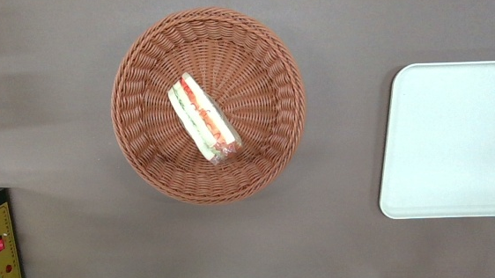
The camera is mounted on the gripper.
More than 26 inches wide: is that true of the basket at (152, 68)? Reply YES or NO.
NO
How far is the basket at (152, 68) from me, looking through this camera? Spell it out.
twenty-one inches
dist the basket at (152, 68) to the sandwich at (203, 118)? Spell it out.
five inches
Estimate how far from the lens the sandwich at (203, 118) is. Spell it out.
nineteen inches
